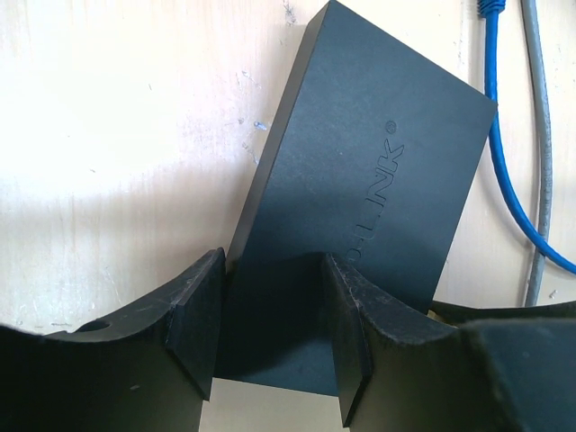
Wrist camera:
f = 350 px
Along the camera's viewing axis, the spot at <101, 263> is 14.0 centimetres out.
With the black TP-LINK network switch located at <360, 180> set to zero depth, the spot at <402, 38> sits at 2.6 centimetres.
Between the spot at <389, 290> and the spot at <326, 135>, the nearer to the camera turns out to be the spot at <326, 135>.
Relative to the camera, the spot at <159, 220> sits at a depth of 14.5 centimetres.
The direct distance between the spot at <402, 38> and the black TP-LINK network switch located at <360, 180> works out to 8.2 centimetres.
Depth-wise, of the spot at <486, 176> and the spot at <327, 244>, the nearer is the spot at <327, 244>.
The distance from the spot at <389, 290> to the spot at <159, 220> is 10.5 centimetres.
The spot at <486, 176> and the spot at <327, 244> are 11.6 centimetres apart.
